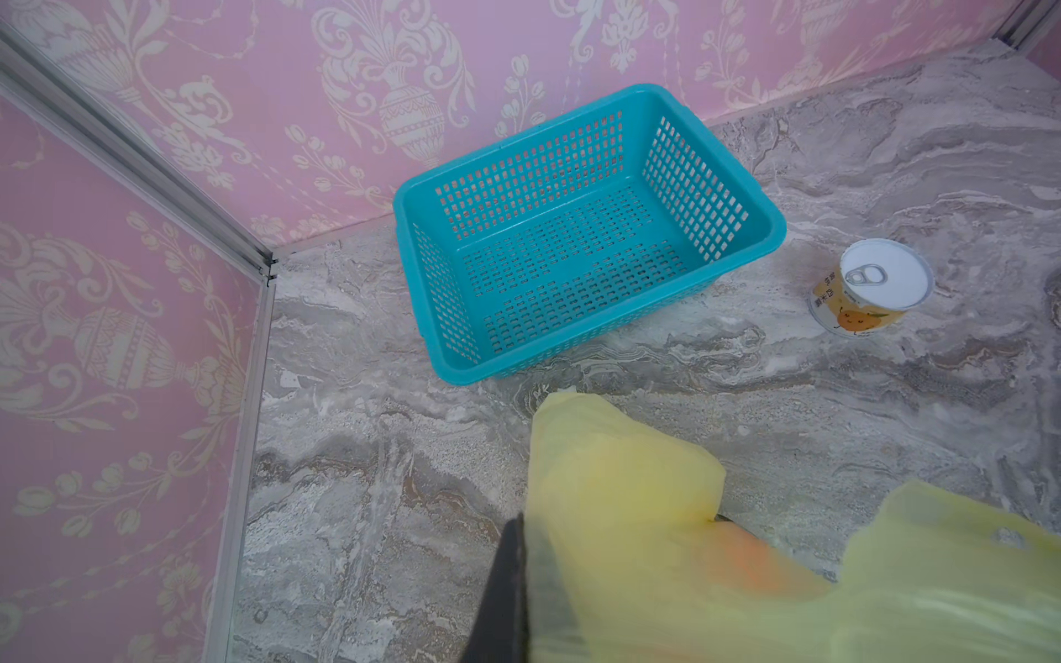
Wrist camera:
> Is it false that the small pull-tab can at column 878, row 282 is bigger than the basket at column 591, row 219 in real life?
yes
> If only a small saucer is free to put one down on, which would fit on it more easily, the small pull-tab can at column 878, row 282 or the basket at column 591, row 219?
the small pull-tab can
